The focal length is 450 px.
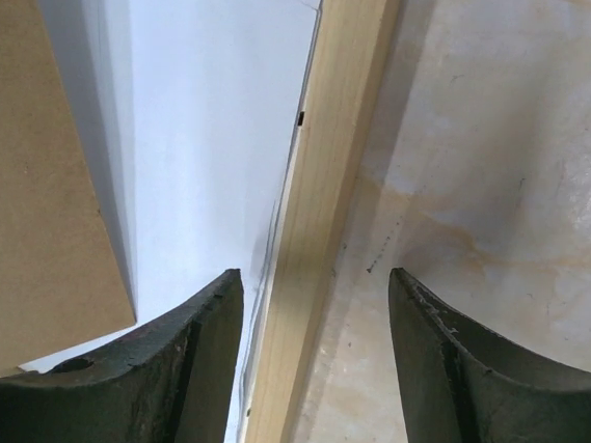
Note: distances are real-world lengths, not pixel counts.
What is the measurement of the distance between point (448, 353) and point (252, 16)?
0.349 ft

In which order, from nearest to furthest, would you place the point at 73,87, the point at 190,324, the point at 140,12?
the point at 190,324, the point at 140,12, the point at 73,87

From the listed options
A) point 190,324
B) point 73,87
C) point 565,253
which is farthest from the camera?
point 73,87

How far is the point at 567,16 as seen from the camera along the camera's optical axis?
0.332 feet

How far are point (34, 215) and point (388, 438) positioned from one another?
0.163m

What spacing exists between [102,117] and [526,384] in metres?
0.163

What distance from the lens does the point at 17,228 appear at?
17.4cm

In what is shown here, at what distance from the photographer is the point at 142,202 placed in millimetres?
179

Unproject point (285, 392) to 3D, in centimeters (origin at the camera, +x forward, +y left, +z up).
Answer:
(18.0, 0.4, -6.8)

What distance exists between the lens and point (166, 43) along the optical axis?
147mm

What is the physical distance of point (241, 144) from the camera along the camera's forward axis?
0.151 meters

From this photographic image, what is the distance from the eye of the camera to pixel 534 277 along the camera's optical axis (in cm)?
12.9

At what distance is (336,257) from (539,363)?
0.088m

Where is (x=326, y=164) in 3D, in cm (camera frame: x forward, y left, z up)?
(13.0, -0.9, 1.7)

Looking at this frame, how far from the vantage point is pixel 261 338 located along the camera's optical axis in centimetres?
17.4

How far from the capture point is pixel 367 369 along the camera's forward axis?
0.557 ft

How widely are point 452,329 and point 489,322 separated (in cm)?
5.9

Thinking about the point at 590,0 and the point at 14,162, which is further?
the point at 14,162

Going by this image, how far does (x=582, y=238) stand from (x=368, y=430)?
11.4 cm

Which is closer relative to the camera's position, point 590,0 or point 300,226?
point 590,0

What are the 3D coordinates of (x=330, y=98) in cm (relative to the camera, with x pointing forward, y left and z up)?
(12.2, -1.0, 3.4)

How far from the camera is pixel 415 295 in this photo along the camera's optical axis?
0.114m

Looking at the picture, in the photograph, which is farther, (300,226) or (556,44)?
(300,226)
